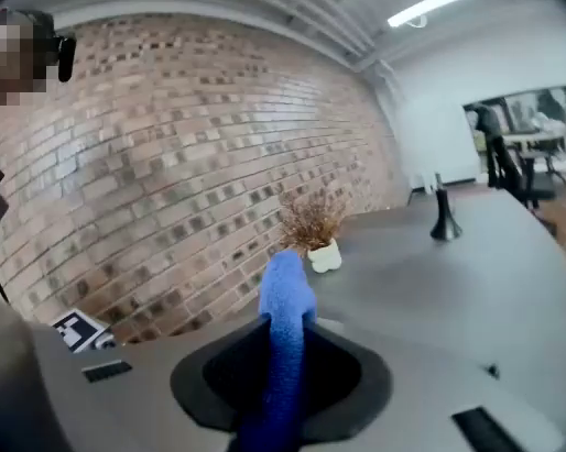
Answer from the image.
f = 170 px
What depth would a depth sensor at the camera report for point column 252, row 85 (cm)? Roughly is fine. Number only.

74

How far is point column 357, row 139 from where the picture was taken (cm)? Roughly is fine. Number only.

143

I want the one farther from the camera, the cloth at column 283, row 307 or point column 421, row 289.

point column 421, row 289

